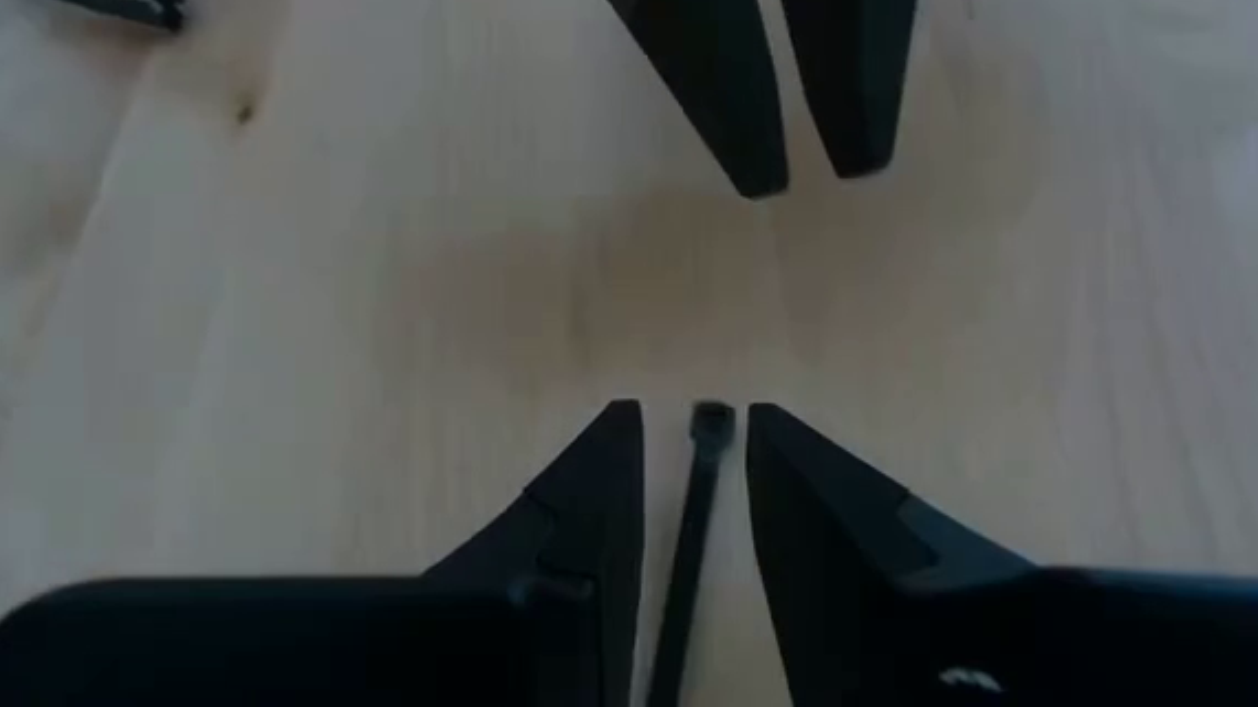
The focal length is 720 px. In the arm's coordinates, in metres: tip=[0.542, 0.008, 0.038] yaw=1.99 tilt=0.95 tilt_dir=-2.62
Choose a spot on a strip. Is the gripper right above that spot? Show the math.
Strip: pixel (695, 498)
Going straight down, the gripper lands at: (692, 493)
Offset right in the image ≈ 0.001 m
Offset up in the image ≈ -0.001 m
Image right, in the arm's axes = (cos(yaw), sin(yaw)) = (cos(1.99), sin(1.99)) = (-0.407, 0.913)
Image up, in the arm's axes = (-sin(yaw), cos(yaw)) = (-0.913, -0.407)
Move = offset right × image right + offset up × image up = 0.001 × (-0.407, 0.913) + (-0.001) × (-0.913, -0.407) = (0.001, 0.001) m
New position = tip + move = (0.542, 0.008) + (0.001, 0.001) = (0.543, 0.009) m
Distance to move = √(0.001² + 0.001²) = 0.001 m
Lined up (within 0.02 m)? 0.001 < 0.02, so yes
